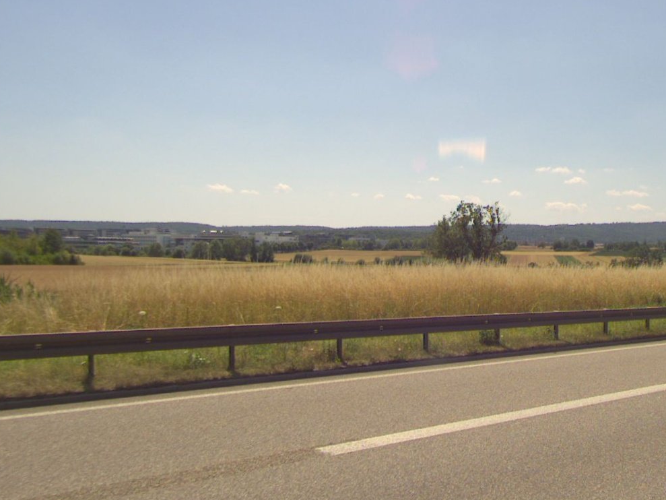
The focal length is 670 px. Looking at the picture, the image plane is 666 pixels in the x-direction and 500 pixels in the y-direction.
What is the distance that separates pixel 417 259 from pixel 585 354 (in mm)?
6273

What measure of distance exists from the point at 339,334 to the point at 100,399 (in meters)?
3.86

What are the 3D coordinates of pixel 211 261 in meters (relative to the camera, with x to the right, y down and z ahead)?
(-2.44, 0.23, 14.19)

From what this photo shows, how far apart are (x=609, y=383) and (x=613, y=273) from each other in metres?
17.2

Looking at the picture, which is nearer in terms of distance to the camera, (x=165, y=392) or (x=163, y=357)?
(x=165, y=392)

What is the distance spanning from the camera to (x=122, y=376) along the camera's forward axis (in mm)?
9474

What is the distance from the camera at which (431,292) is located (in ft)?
55.3

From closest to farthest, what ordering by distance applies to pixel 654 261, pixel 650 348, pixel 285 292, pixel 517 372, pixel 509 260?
pixel 517 372
pixel 650 348
pixel 285 292
pixel 509 260
pixel 654 261

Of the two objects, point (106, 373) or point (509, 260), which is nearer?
point (106, 373)

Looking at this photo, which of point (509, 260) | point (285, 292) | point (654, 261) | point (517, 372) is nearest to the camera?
point (517, 372)

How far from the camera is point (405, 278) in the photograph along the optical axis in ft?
55.3

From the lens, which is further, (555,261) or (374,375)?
(555,261)

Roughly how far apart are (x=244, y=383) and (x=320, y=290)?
19.2 feet

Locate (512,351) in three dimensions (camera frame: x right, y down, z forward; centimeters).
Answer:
(360, 195, 1301)

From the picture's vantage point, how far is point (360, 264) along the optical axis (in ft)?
59.2

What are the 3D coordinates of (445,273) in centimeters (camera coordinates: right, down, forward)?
(305, 61, 1772)

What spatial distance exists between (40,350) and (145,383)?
1.31 metres

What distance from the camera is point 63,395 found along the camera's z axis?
864 centimetres

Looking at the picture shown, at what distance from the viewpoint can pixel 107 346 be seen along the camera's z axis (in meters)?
9.18

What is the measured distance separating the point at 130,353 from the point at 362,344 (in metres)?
3.89

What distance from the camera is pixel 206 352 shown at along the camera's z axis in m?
11.1

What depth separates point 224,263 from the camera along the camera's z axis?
49.2ft

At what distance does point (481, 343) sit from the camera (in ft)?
43.4
